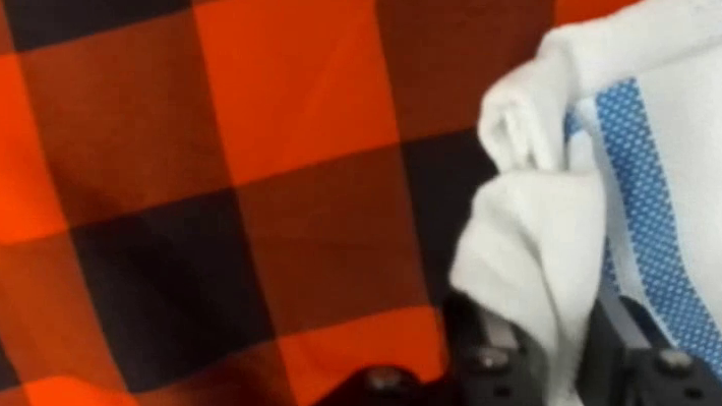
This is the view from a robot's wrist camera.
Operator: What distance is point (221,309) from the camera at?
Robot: Roughly 18.6 cm from the viewpoint.
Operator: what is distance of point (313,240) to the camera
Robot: Close to 17.9 cm.
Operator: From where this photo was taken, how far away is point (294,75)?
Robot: Approximately 16.9 cm.
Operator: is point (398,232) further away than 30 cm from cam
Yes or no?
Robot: No
